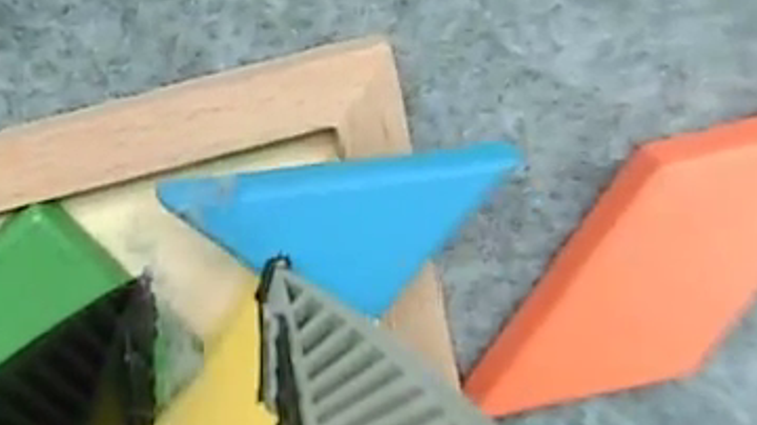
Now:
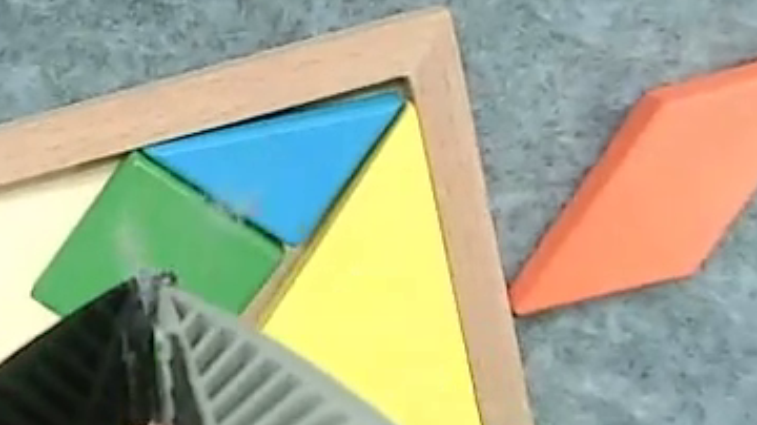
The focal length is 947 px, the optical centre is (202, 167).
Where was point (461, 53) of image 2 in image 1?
[405, 96]
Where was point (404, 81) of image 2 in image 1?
[333, 132]
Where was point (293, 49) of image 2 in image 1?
[194, 87]
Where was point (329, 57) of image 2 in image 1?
[233, 101]
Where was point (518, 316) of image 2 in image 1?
hidden
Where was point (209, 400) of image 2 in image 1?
on the gripper
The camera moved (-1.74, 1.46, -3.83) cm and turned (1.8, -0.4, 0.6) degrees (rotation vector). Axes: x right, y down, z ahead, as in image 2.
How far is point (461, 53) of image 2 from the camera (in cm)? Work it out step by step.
Match in image 1: (405, 96)
Lens distortion: small
With the camera's turn undone = (405, 96) rotated by (-1.8, 0.4, -0.6) degrees = (411, 124)
Shift in y = 124 - 53 = 71 px
Pixels from centre = 124 - 167 = -43 px
Depth = (focal length * move down - pixels from centre * move ahead) / shift = (947 * 1.46 - (-43) * (-3.83)) / 71 = (1382.62 - 164.69) / 71 = 1217.93 / 71 = 17.2 cm
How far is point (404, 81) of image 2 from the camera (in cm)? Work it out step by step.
Match in image 1: (333, 132)
Lens distortion: small
With the camera's turn undone = (333, 132) rotated by (-1.8, 0.4, -0.6) degrees = (339, 160)
Shift in y = 160 - 81 = 79 px
Pixels from centre = 160 - 167 = -7 px
Depth = (focal length * move down - pixels from centre * move ahead) / shift = (947 * 1.46 - (-7) * (-3.83)) / 79 = (1382.62 - 26.81) / 79 = 1355.81 / 79 = 17.2 cm
